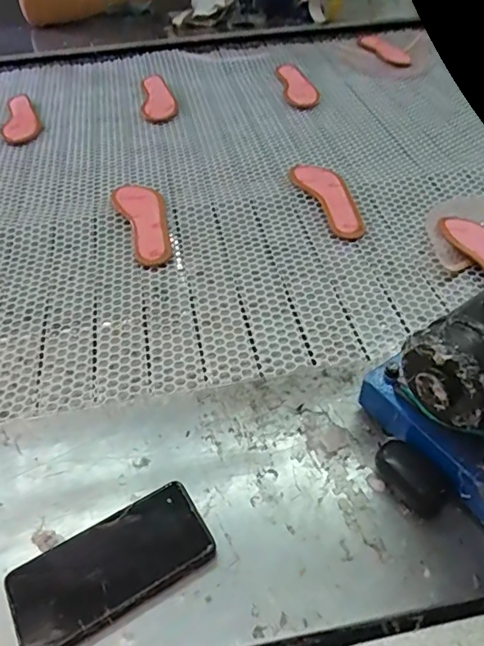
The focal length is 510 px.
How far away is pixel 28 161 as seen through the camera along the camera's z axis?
98.5 cm

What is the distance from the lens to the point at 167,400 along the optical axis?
1.767ft

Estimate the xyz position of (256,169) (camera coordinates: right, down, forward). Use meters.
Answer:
(0.026, -0.281, 0.938)

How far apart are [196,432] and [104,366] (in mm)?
165

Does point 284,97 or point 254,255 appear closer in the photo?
point 254,255

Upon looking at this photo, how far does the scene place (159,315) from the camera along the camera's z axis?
68.4 cm

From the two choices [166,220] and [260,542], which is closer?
[260,542]

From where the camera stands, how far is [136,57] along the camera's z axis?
4.198 feet

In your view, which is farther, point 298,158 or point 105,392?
point 298,158

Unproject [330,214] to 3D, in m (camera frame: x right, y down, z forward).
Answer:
(0.140, -0.170, 0.806)

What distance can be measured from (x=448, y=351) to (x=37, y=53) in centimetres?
137.8

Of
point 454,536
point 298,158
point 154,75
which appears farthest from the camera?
point 154,75

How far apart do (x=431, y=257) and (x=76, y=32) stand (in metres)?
1.139

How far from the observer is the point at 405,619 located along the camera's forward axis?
1.330 ft

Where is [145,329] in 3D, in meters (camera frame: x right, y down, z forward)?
(-0.126, 0.008, 0.665)

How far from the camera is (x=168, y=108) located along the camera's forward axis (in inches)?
42.87

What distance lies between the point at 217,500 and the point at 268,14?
133.8cm

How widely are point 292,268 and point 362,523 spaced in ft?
1.264

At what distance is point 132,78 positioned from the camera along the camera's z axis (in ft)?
4.001

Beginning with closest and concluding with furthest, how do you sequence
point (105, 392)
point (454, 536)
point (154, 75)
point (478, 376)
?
point (478, 376) → point (454, 536) → point (105, 392) → point (154, 75)

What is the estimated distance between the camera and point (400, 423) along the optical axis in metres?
0.500

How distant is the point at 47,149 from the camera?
1.032 metres

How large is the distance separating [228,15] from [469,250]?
40.34 inches
